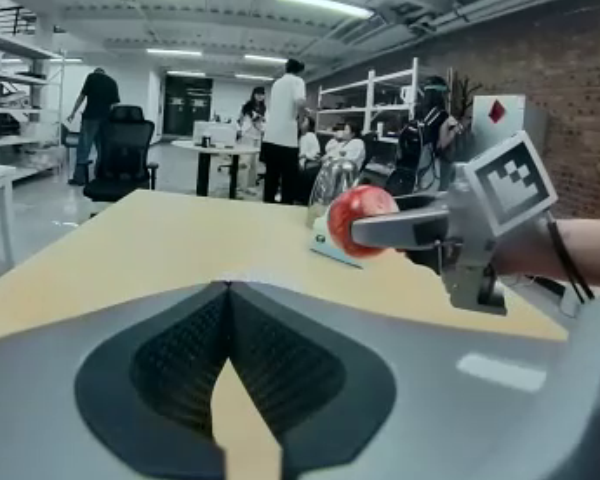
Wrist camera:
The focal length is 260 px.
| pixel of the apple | (362, 200) |
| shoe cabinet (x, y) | No shoe cabinet visible. |
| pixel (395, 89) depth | 3.53 m. |
